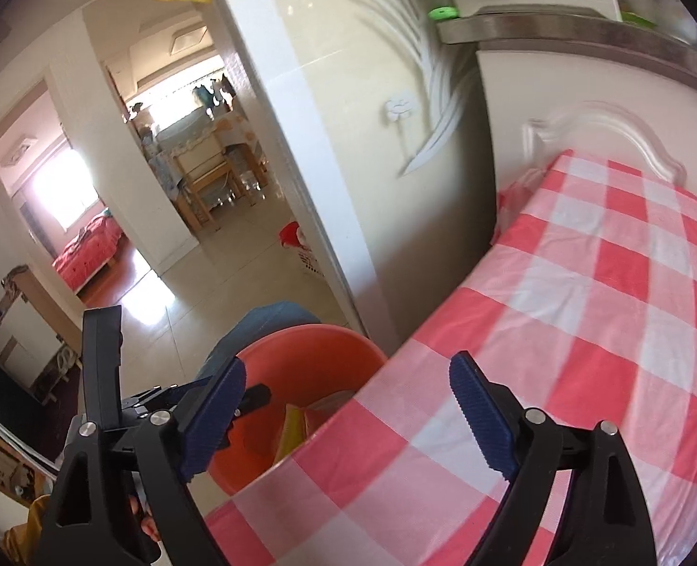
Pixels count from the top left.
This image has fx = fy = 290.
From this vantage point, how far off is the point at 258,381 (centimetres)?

about 33.8cm

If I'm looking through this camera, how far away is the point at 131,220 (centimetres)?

about 166.1cm

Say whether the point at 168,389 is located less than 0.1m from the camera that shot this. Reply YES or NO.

NO

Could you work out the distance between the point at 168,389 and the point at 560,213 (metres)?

about 0.409m

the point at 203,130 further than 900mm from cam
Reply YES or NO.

YES

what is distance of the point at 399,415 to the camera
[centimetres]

about 15.7cm

